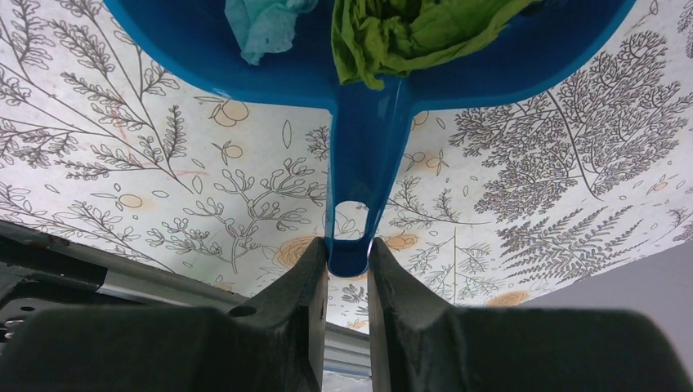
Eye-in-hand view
Prompt: How far does the camera sit from the blue dustpan? Reply in plain English.
Response: Along the camera's viewing axis, the blue dustpan is 3.5 inches out.

Prompt: Planning a pinch grasp on the dustpan handle: how wide is it? Reply in plain English.
Response: A grasp on the dustpan handle requires a jaw opening of about 0.8 inches.

